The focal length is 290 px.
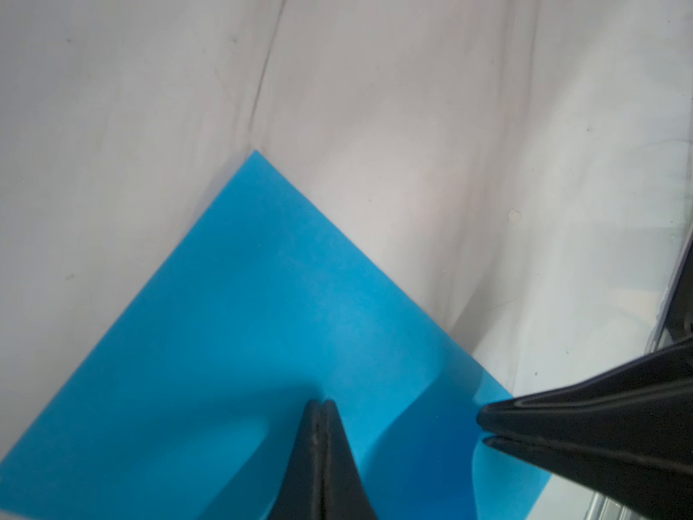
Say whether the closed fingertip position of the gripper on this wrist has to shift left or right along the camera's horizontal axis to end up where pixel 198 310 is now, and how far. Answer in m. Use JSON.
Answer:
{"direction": "left", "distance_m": 0.032}

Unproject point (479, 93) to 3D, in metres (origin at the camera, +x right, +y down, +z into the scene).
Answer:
(0.060, -0.071, 0.137)

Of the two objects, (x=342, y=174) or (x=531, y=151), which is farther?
(x=531, y=151)

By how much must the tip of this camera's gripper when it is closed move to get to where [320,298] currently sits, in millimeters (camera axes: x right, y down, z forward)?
(0, -37, 3)

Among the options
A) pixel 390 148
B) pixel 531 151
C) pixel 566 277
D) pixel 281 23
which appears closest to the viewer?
pixel 281 23

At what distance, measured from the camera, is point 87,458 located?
0.066 metres

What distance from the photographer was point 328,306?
99mm

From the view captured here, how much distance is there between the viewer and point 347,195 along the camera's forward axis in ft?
0.336

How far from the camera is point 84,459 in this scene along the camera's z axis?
0.217ft

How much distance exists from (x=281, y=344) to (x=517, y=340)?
126mm

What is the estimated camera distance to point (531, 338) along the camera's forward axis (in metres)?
0.164

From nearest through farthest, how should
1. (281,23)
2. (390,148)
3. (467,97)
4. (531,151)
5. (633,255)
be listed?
(281,23) → (390,148) → (467,97) → (531,151) → (633,255)

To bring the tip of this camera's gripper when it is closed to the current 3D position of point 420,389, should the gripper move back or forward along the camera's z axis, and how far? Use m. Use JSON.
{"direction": "forward", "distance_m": 0.028}

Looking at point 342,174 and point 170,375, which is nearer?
point 170,375

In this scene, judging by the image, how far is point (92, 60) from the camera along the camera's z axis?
0.064m

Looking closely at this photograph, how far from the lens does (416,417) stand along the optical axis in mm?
122

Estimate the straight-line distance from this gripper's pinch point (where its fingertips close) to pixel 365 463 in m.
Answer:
0.032

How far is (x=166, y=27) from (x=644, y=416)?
0.151 metres

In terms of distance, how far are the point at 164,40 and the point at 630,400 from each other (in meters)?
0.149

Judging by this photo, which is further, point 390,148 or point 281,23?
point 390,148

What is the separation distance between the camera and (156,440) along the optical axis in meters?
0.074

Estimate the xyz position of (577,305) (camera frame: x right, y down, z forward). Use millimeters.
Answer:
(136, 25, 187)

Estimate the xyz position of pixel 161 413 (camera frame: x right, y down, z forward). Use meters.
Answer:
(-0.050, 0.038, 0.074)

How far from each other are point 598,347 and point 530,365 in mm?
74

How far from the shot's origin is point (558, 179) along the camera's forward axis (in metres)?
0.173

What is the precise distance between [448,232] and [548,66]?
114mm

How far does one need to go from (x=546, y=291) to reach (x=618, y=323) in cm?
9.3
